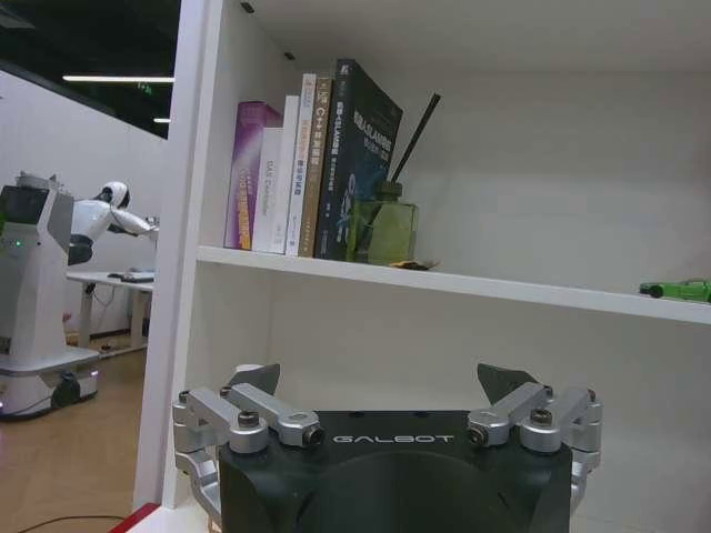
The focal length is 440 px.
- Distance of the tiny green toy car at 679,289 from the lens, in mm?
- Roughly 432 mm.
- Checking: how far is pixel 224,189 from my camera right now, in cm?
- About 59.3 cm.
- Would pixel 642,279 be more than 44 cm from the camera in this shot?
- Yep
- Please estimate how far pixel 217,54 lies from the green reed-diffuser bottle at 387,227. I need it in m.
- Around 0.305 m, point to point.
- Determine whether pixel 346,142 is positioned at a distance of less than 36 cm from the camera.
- Nope
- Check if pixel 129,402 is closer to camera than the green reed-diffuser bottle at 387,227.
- Nope
